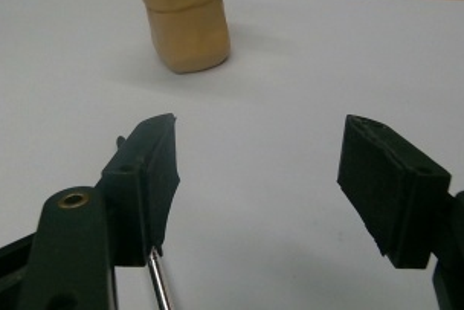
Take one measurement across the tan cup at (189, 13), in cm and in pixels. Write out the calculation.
Real size: about 6.4 cm
Endpoints: (150, 23), (223, 6)
Apparent size = sqrt((223 - 150)^2 + (23 - 6)^2) = 75 px
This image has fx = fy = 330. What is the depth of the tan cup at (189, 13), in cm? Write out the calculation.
Depth = focal length * real size / apparent size = 330 * 6.4 / 75 = 28.2 cm
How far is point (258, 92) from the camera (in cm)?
27.3
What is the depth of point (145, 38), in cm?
37.0
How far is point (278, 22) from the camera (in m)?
0.363
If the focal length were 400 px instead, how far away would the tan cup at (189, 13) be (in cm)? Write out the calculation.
Depth = focal length * real size / apparent size = 400 * 6.4 / 75 = 34.1 cm
